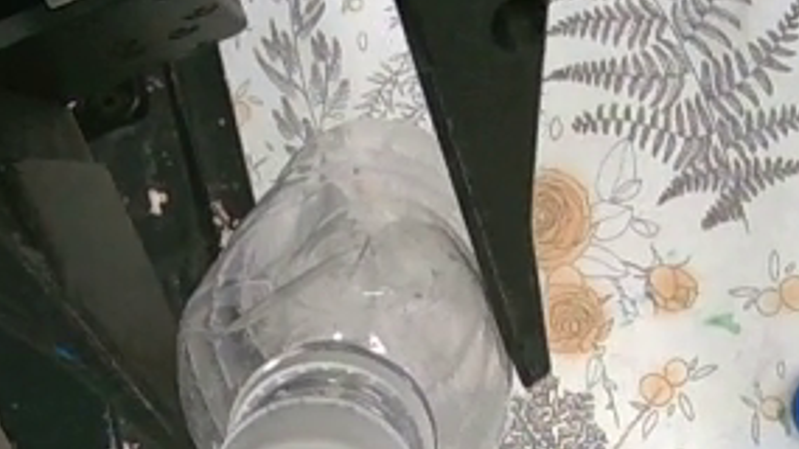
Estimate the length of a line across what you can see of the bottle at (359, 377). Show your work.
Physical size ≈ 5.7 cm
Opposite edges: (182, 403), (507, 357)
Apparent size = √((507 - 182)² + (403 - 357)²) = 328 px
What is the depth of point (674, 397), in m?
0.416
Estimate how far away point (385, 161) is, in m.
0.211
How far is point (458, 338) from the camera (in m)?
0.182
